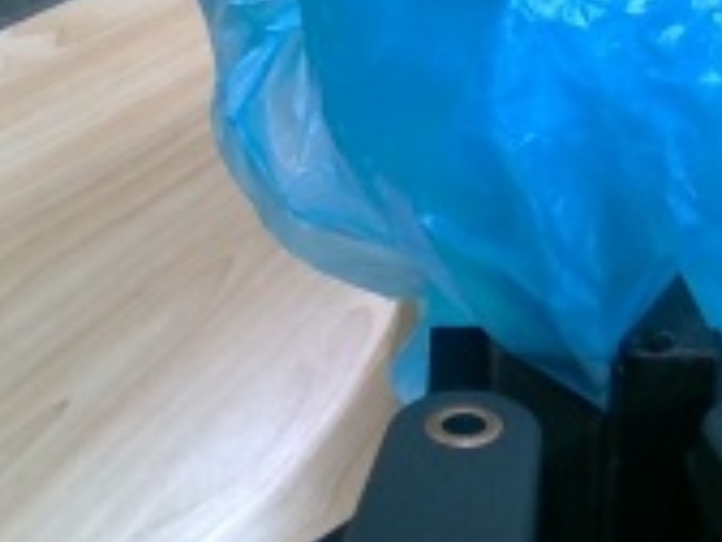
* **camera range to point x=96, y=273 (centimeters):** 41.8
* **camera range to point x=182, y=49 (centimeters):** 52.6
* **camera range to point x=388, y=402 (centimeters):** 40.0
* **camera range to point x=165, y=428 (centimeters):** 37.5
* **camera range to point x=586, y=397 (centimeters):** 8.6
